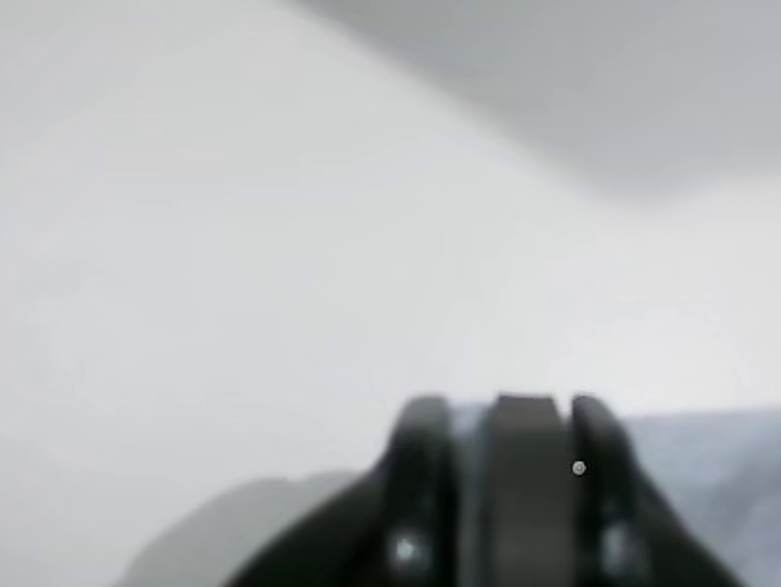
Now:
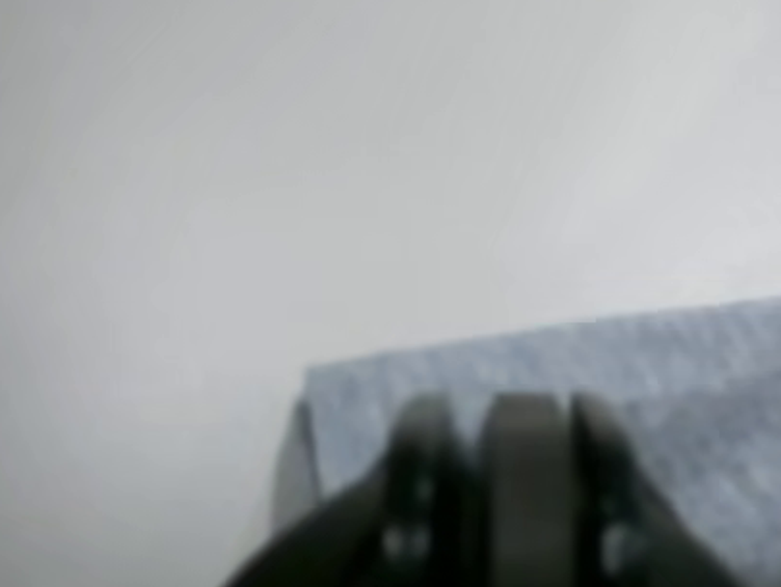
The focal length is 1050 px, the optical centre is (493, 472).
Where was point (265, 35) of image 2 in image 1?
out of view
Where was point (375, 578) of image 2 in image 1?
on the gripper
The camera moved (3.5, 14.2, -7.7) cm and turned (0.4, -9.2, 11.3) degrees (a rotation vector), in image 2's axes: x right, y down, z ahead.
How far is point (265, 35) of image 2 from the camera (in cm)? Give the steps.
In image 1: out of view, so can't triangulate
Depth ≈ 23.7 cm
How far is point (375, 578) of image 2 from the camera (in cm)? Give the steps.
In image 1: it moves with the camera, so can't triangulate
Depth ≈ 9.1 cm
